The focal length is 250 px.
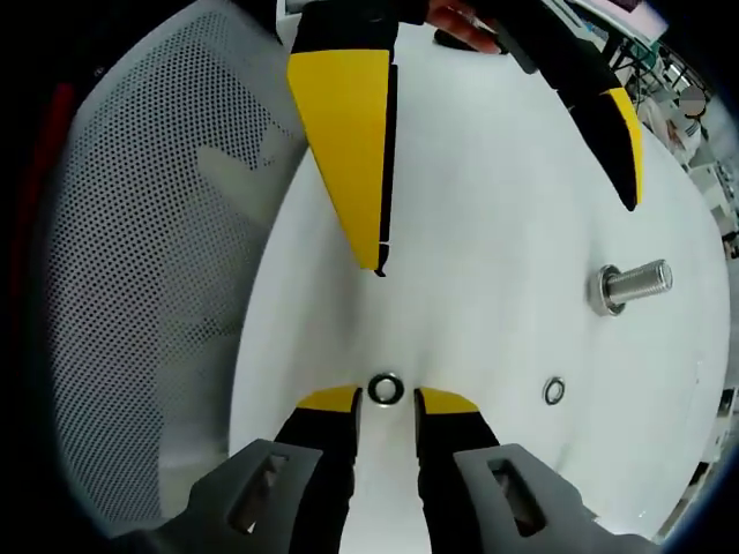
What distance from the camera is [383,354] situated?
0.130 meters

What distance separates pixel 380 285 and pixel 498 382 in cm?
9.0

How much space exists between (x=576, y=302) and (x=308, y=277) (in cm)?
17.8

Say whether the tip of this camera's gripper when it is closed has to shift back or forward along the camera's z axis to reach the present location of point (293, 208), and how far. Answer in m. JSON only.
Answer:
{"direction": "forward", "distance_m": 0.026}

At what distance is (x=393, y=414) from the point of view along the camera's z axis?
0.122 m

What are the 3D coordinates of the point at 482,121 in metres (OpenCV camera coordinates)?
(0.088, -0.136, 0.160)

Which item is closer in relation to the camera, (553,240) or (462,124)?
(553,240)

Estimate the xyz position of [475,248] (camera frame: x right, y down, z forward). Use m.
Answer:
(0.058, -0.021, 0.138)

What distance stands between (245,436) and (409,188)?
0.650 ft

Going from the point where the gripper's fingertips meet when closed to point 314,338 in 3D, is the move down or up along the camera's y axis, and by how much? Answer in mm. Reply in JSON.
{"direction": "up", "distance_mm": 30}

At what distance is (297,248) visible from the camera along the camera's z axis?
0.145m

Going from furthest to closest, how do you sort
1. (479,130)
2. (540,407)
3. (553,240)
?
(479,130) → (553,240) → (540,407)

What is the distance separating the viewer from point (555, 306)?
0.128m

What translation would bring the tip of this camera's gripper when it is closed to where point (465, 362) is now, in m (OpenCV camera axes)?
(0.045, -0.017, 0.000)

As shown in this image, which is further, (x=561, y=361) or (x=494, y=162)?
(x=494, y=162)

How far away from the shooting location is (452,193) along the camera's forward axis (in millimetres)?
147

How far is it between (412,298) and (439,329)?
0.075ft

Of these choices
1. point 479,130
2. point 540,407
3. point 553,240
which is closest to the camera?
point 540,407

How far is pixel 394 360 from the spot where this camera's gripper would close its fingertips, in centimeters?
2.0

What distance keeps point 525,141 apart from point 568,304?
0.137 metres

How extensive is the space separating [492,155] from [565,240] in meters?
0.083

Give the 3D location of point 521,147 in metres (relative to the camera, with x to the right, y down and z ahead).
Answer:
(0.118, -0.112, 0.153)

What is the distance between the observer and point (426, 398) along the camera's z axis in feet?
0.304

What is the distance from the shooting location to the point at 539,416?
11.4cm

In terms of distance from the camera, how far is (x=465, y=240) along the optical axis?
0.140m

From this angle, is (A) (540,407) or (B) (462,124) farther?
(B) (462,124)

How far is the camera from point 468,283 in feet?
0.441
